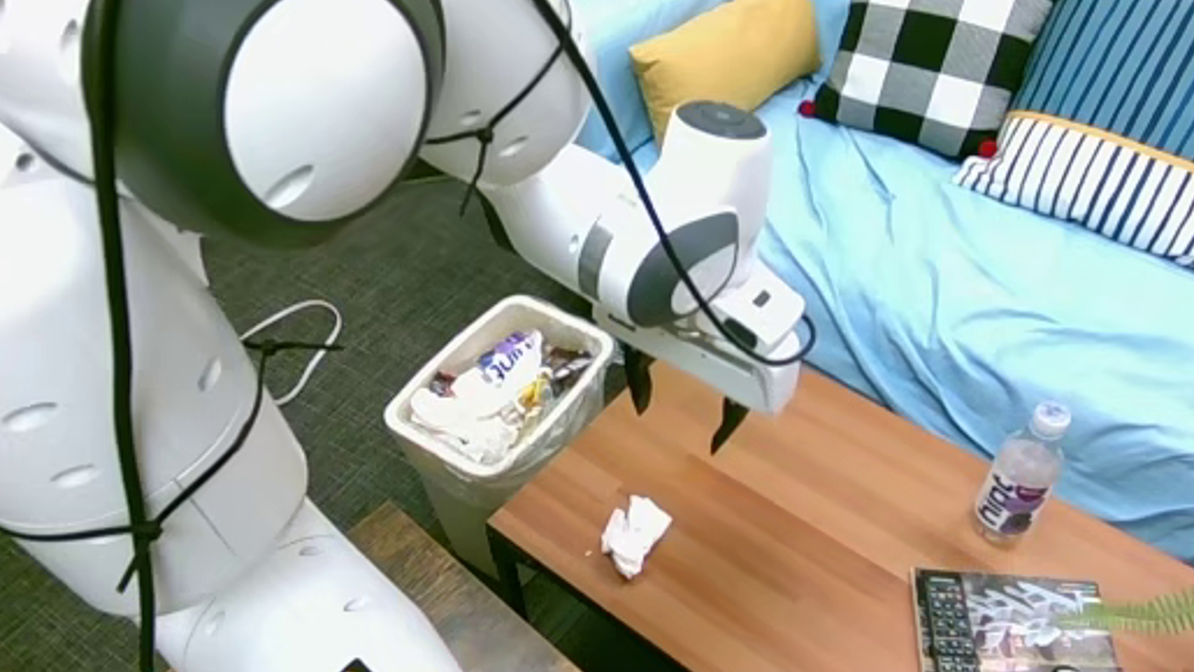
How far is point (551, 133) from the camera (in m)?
0.440
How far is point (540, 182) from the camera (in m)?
0.654
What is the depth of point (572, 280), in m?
0.660
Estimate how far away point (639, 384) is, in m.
0.891
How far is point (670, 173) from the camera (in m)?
0.636
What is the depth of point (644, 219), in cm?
62.1
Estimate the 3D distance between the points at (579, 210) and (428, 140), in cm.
22.2
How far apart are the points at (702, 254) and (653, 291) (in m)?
0.043
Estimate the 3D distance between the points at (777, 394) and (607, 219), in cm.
23.3
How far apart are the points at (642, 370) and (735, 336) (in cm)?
15.9
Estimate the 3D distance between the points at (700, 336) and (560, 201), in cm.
20.3
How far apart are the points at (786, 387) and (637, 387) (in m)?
0.175
